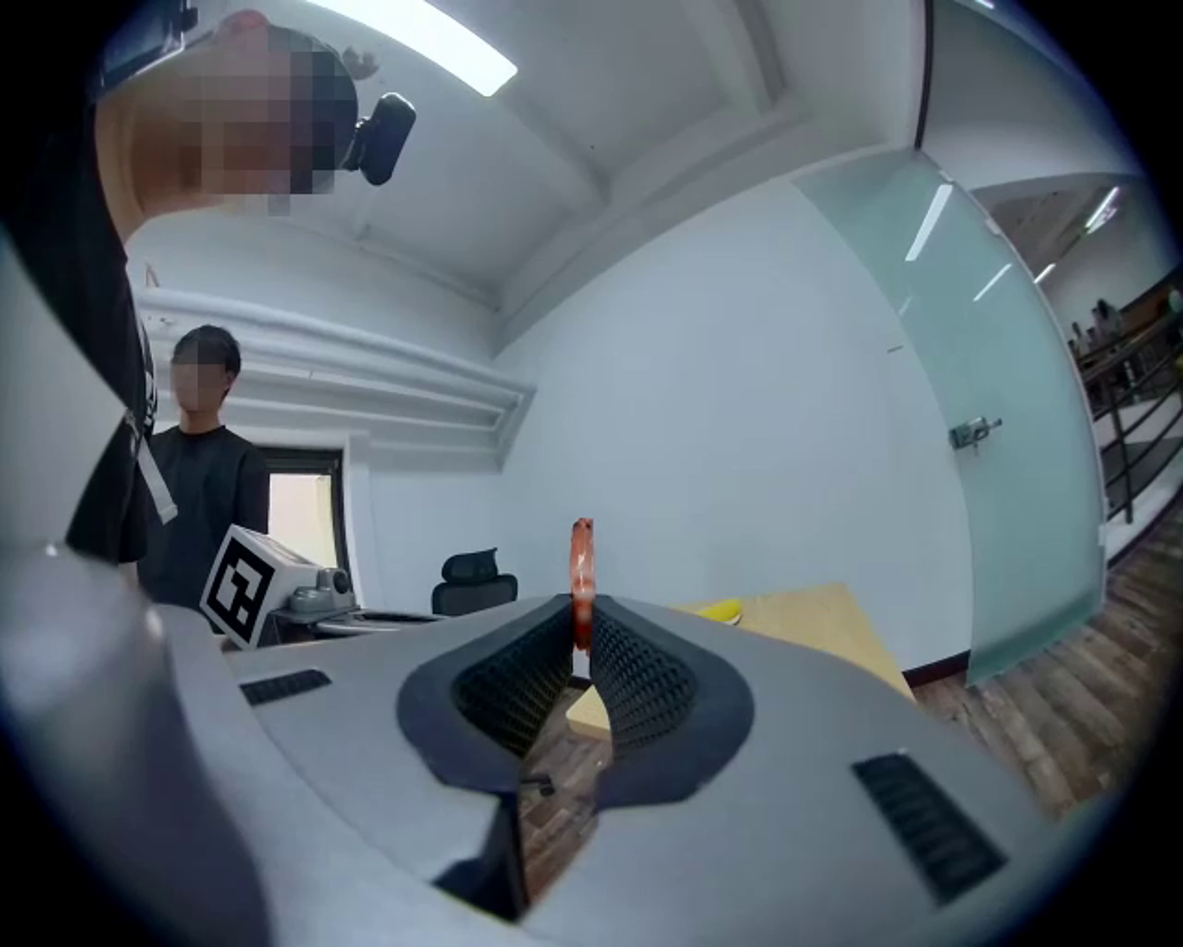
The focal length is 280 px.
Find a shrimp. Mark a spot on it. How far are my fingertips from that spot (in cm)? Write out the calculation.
Where the fingertips would meet: pixel (574, 598), depth ≈ 10.7 cm
Shrimp: pixel (581, 566), depth ≈ 11.1 cm
Forward = object depth - fingertip depth = 11.1 - 10.7 = 0.4 cm
Right of the fingertips ≈ 0.3 cm
Down from the fingertips ≈ -1.2 cm
Distance = sqrt(forward^2 + right^2 + down^2) = sqrt(0.4^2 + 0.3^2 + (-1.2)^2) = 1.3 cm
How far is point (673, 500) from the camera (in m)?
1.27
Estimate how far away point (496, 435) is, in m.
2.11
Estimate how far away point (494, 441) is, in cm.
212.1
